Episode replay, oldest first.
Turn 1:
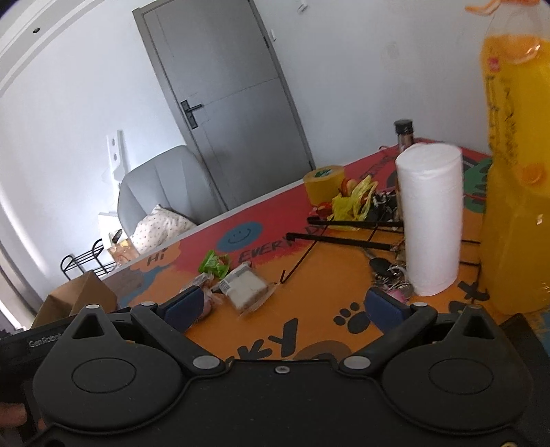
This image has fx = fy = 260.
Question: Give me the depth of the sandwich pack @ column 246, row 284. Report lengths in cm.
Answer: 31.9 centimetres

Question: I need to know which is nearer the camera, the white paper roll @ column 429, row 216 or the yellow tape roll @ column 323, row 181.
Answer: the white paper roll

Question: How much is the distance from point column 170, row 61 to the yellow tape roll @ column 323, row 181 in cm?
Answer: 177.4 centimetres

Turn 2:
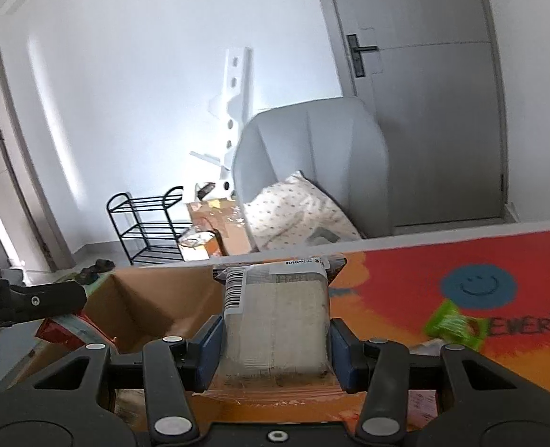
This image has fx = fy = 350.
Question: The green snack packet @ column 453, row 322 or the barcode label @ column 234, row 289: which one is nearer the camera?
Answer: the barcode label

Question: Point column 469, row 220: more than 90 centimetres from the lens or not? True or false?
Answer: true

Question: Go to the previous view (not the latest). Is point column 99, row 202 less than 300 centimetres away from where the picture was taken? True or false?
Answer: true

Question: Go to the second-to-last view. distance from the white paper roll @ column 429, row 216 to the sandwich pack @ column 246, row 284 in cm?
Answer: 22.8 centimetres

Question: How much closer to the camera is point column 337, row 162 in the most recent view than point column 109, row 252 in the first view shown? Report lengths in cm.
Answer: 68.4 centimetres

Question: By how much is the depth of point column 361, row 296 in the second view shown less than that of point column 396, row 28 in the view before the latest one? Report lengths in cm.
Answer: 8.5 centimetres

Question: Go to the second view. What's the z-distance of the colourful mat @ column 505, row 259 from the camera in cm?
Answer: 38.5 centimetres

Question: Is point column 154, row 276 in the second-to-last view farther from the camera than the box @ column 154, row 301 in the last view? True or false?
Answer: true

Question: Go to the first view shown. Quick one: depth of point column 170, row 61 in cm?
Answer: 146.6 centimetres

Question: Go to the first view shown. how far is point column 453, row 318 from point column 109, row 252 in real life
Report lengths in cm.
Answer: 219.2 centimetres

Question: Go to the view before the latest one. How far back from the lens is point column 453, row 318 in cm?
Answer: 7.5 centimetres

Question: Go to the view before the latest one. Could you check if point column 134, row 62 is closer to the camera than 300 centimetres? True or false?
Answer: true

